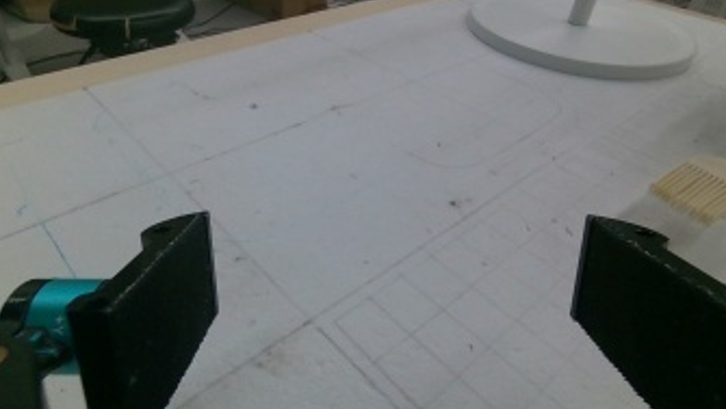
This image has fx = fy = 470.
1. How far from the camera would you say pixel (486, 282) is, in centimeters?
Pixel (486, 282) sits about 20.9 centimeters away.
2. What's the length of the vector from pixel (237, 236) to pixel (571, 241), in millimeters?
They're about 162 millimeters apart.
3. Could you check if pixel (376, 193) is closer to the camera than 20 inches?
yes
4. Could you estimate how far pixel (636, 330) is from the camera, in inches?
Somewhere near 3.3 inches.
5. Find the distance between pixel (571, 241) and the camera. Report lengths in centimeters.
23.4 centimeters, roughly.
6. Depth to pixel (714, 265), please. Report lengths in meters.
0.229 meters from the camera.
